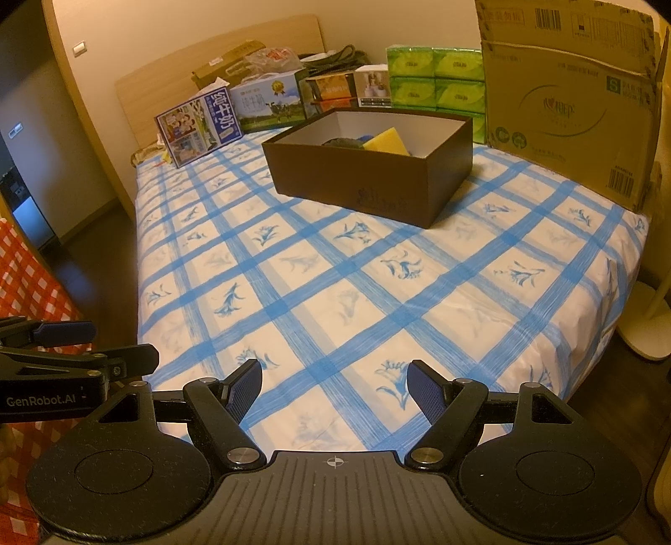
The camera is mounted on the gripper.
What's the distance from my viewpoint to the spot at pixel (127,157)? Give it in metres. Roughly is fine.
Around 1.43 m.
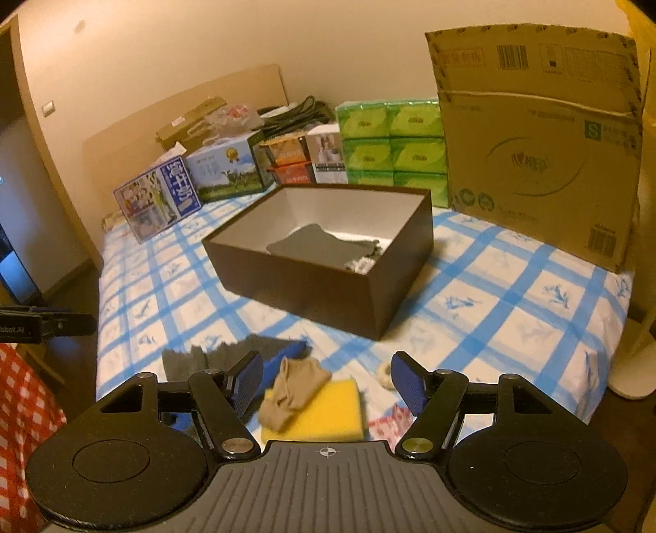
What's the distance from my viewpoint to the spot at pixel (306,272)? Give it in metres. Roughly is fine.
Around 0.39 m.
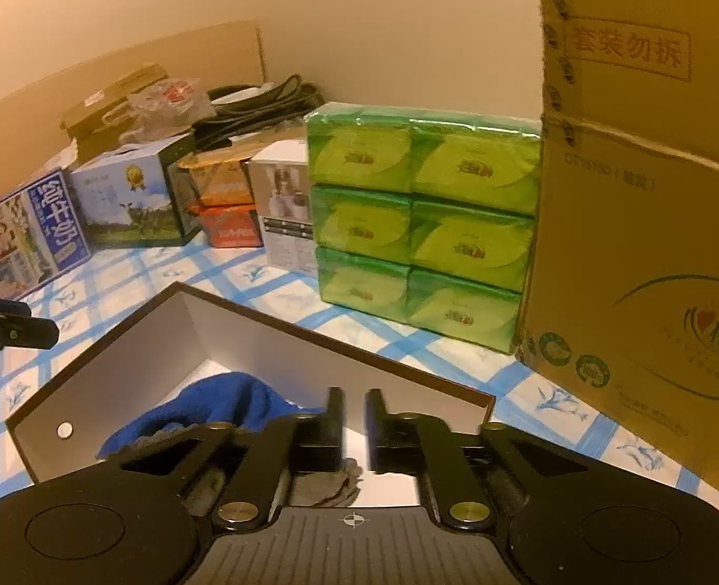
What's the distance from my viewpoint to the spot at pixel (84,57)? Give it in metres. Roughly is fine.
Around 1.04 m.
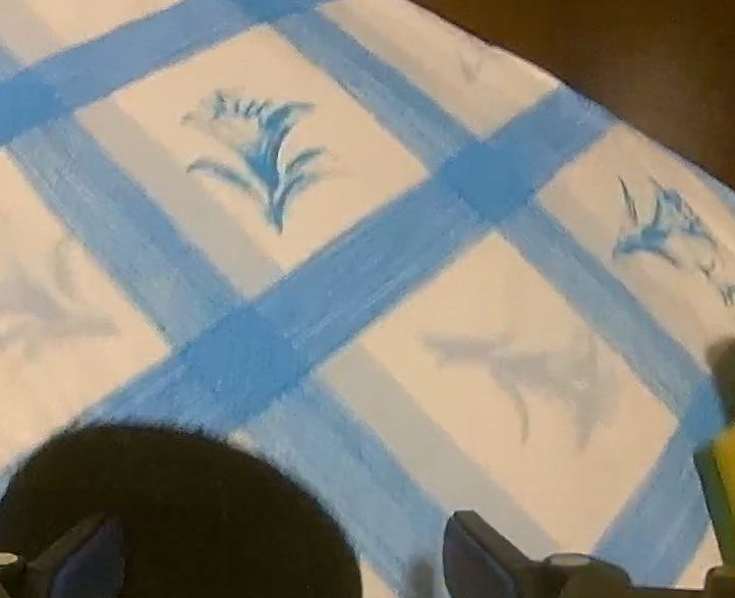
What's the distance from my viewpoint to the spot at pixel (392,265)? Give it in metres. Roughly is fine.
Around 0.23 m.
